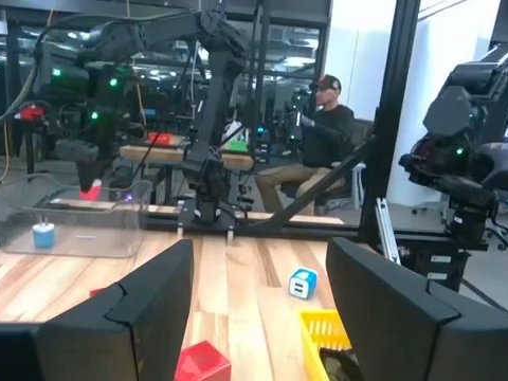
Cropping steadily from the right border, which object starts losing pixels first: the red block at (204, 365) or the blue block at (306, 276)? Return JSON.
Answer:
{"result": "the blue block"}
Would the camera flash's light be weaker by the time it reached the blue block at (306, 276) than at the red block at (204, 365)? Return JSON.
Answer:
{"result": "yes"}
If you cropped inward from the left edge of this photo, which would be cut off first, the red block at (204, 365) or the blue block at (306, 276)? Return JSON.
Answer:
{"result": "the red block"}
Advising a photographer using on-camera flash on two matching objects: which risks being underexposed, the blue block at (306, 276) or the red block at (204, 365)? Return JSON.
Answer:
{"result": "the blue block"}
